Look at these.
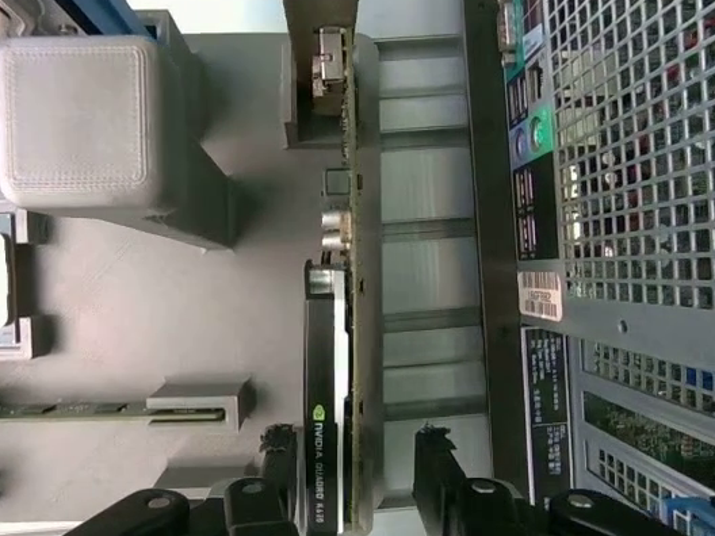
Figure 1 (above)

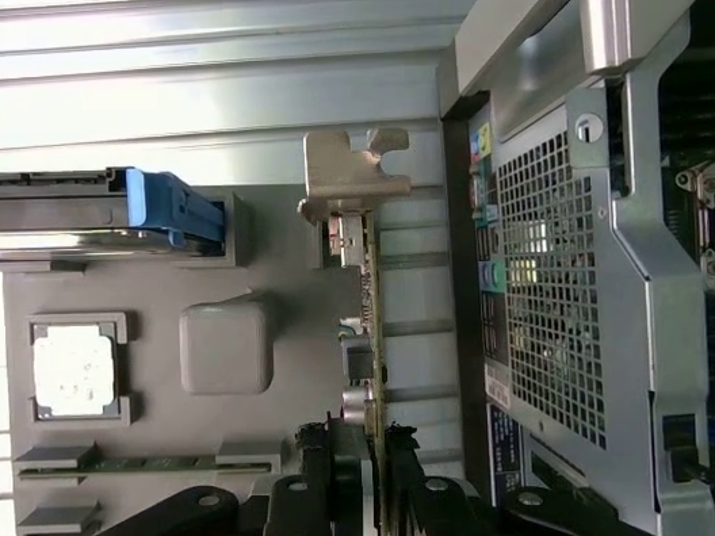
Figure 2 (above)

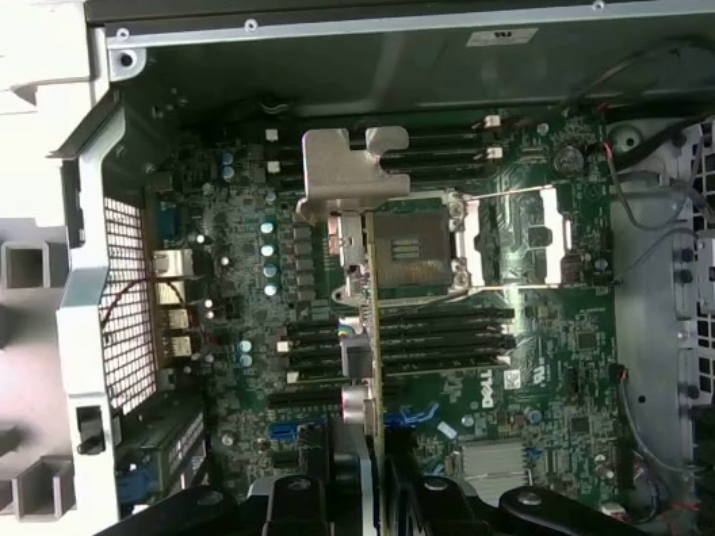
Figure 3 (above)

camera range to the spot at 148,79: 0.245m
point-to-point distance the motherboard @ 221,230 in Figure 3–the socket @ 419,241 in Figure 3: 0.132m
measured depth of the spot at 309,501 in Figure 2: 0.099m
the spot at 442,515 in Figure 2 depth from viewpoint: 0.093m
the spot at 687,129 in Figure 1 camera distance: 0.122m
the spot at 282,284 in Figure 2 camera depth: 0.309m
